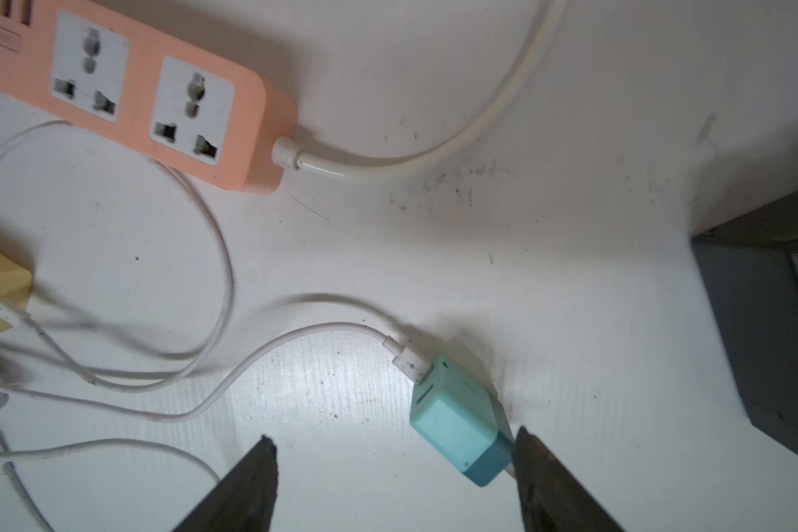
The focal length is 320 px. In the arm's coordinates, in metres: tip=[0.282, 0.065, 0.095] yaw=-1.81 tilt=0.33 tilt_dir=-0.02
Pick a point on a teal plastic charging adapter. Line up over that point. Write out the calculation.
Teal plastic charging adapter: pixel (459, 418)
Where the gripper would land: (404, 354)
Error right in the image ≈ 0.025 m
Error up in the image ≈ -0.013 m
Image right, in the arm's axes = (cos(yaw), sin(yaw)) = (cos(-1.81), sin(-1.81)) = (-0.237, -0.972)
Image up, in the arm's axes = (-sin(yaw), cos(yaw)) = (0.972, -0.237)
Move = error right × image right + error up × image up = 0.025 × (-0.237, -0.972) + (-0.013) × (0.972, -0.237) = (-0.019, -0.021) m
Target = tip + move = (0.282, 0.065) + (-0.019, -0.021) = (0.263, 0.044) m
Distance to move = √((-0.019)² + (-0.021)²) = 0.028 m
Lined up before the move (within 0.02 m)? 0.028 ≥ 0.02, so no
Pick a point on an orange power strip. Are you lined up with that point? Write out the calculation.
Orange power strip: pixel (156, 94)
Where the gripper would land: (404, 354)
Error right in the image ≈ -0.108 m
Error up in the image ≈ 0.116 m
Image right, in the arm's axes = (cos(yaw), sin(yaw)) = (cos(-1.81), sin(-1.81)) = (-0.237, -0.972)
Image up, in the arm's axes = (-sin(yaw), cos(yaw)) = (0.972, -0.237)
Move = error right × image right + error up × image up = -0.108 × (-0.237, -0.972) + 0.116 × (0.972, -0.237) = (0.138, 0.077) m
Target = tip + move = (0.282, 0.065) + (0.138, 0.077) = (0.420, 0.142) m
Distance to move = √(0.138² + 0.077²) = 0.158 m
Lined up (within 0.02 m)? 0.158 ≥ 0.02, so no
